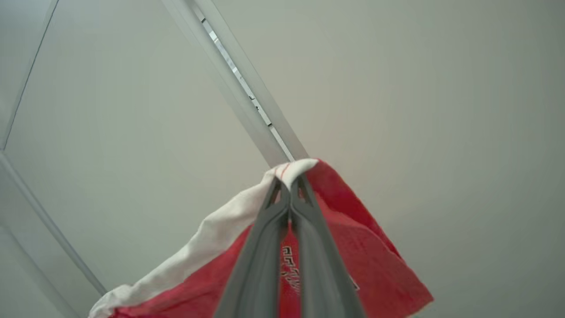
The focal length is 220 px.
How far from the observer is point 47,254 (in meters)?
0.700

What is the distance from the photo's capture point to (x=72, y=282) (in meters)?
0.724

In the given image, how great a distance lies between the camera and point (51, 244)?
0.709 meters
